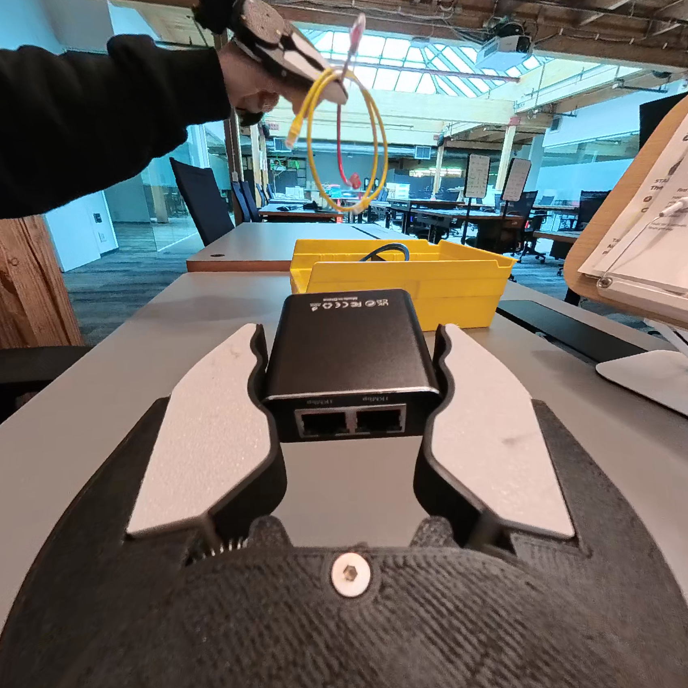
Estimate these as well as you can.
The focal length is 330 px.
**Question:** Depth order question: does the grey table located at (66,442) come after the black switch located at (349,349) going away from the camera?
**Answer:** yes

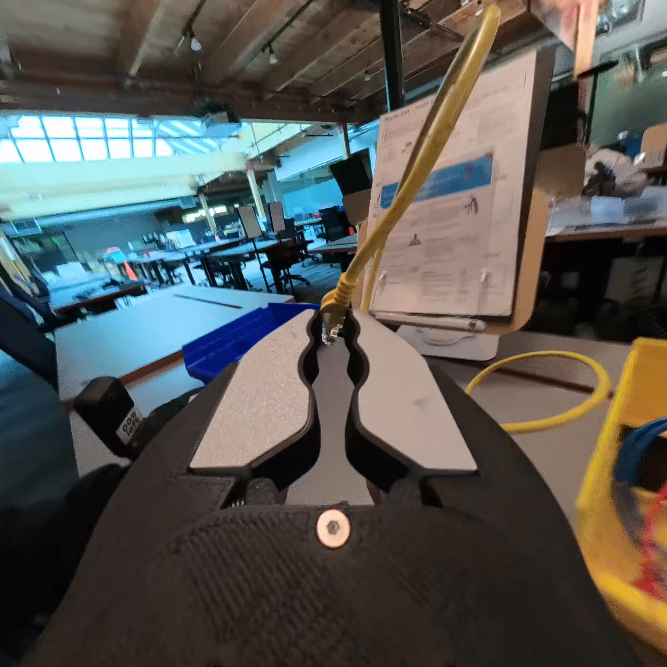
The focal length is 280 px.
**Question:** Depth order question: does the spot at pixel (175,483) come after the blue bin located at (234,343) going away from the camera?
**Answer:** no

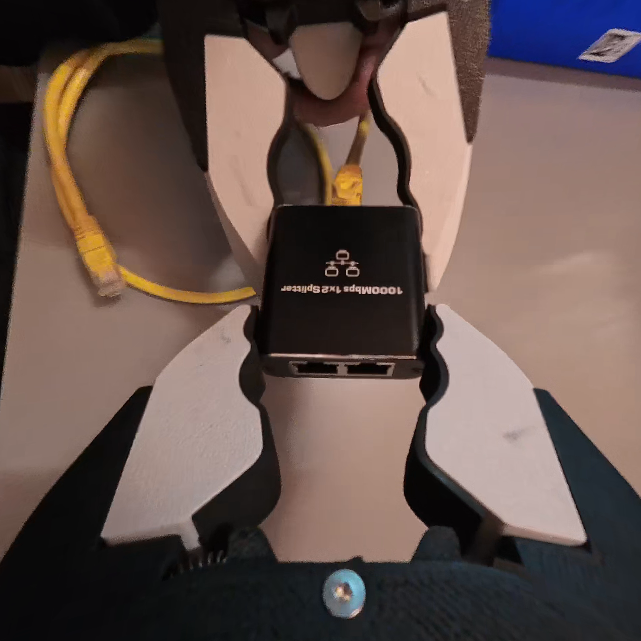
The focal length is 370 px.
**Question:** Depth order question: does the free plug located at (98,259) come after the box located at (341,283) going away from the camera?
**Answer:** yes

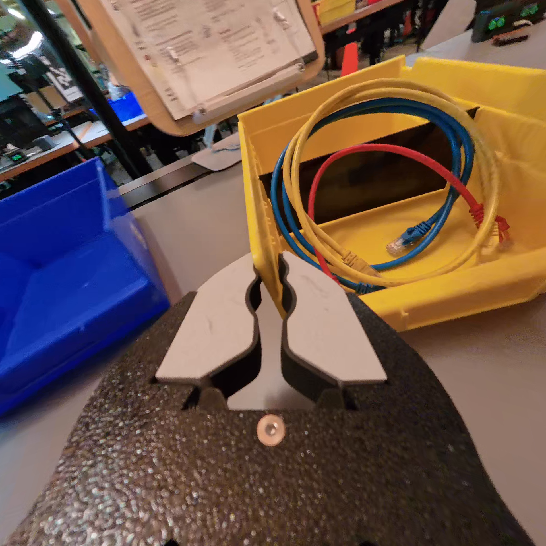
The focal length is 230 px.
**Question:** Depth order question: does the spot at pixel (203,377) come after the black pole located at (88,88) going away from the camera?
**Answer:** no

